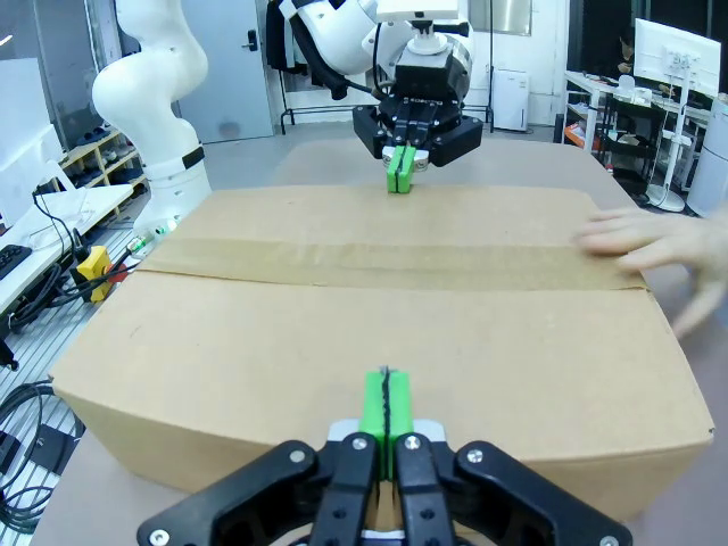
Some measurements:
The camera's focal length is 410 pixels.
the point at (291, 289) distance from lens ... 24 cm
measured distance the point at (681, 158) to the point at (695, 163) ... 13 cm
less depth (the point at (681, 158) vs the point at (686, 366)) ... The point at (686, 366)
further back: the point at (487, 296) or the point at (695, 163) ... The point at (695, 163)
